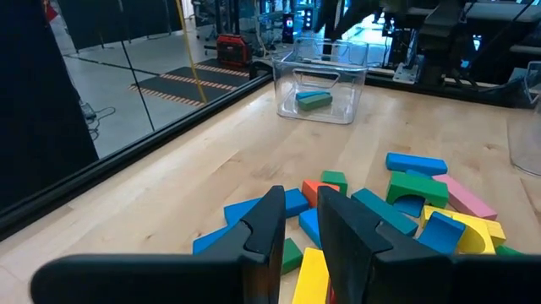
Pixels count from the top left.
Q: Can you tell me the distance from the gripper's fingers to the green block at pixel (407, 184)?
A: About 24.4 cm.
Q: How much space is there between your fingertips and the long blue block at pixel (365, 197)?
A: About 22.5 cm.
